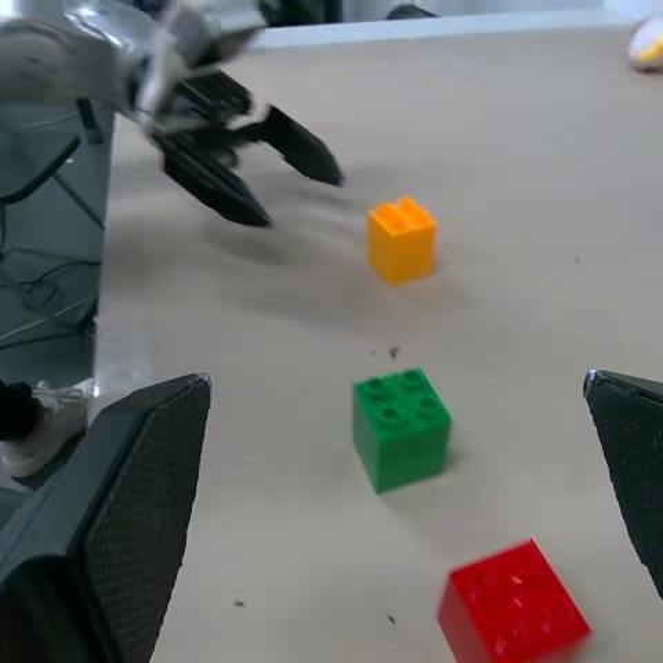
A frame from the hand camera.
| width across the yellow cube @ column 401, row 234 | 3.9 centimeters |
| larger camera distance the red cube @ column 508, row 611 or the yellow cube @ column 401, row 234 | the yellow cube |
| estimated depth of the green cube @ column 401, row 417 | 20.4 centimeters |
